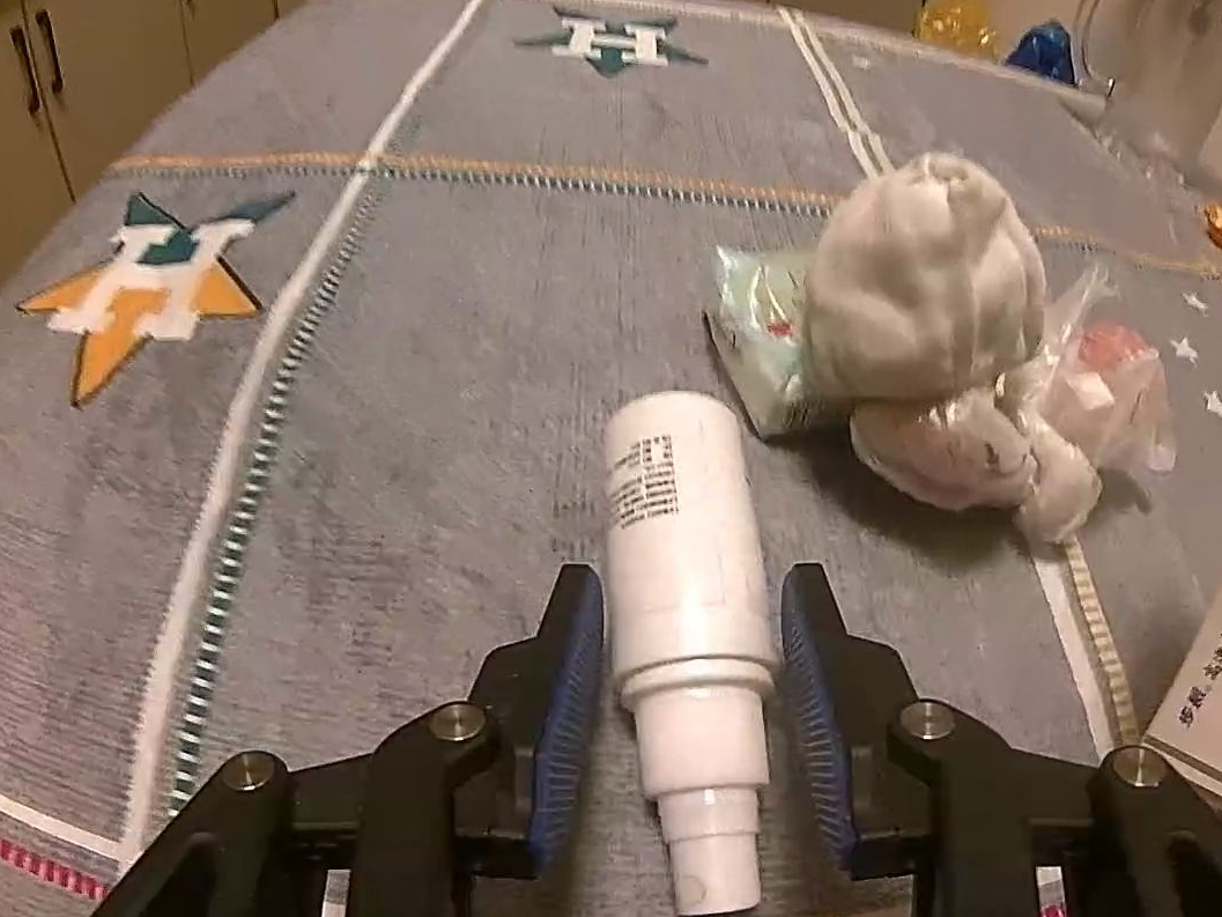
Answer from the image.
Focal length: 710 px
**dist the grey cloth located at (510, 281) to the bottle located at (696, 657)? Tell me briefly.**
My estimate is 0.138 m.

**To pick up the bottle located at (696, 657), how wide is it across? Tell me briefly.**
Somewhere near 0.026 m.

**What's the z-distance of the grey cloth located at (510, 281) from the camera? Tell me briefly.**
Around 0.205 m.

